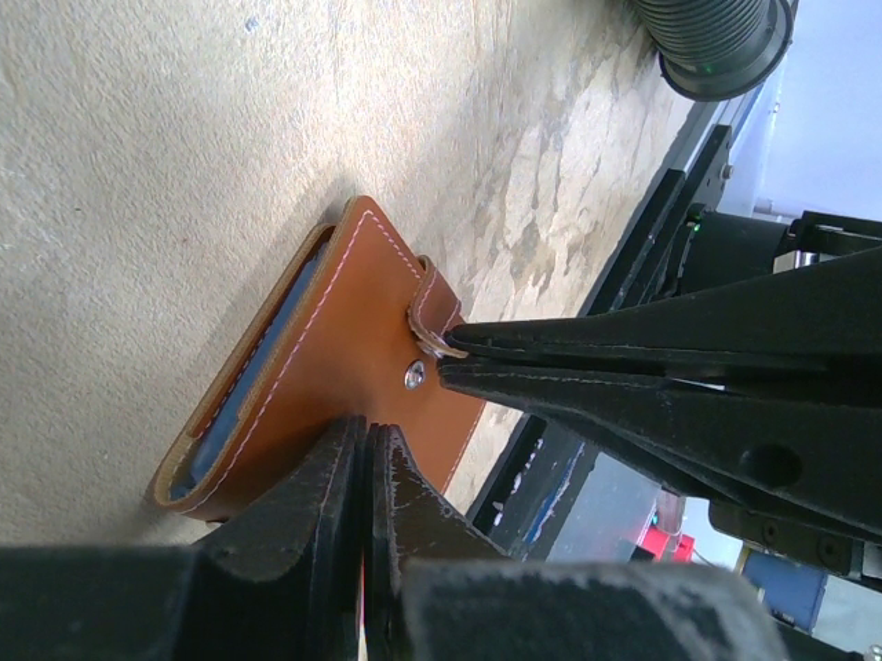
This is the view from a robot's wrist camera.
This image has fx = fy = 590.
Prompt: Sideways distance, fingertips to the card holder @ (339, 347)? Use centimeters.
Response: Left: 0.6cm.

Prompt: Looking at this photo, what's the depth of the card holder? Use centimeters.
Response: 13.8cm.

